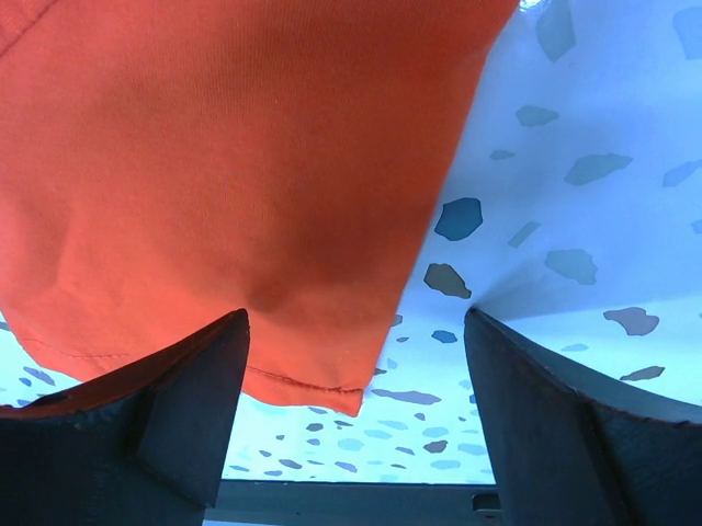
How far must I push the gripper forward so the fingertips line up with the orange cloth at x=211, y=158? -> 0.5in.
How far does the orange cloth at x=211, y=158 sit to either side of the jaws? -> 1.5in to the left.
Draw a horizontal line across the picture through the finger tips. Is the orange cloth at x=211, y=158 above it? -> Yes.
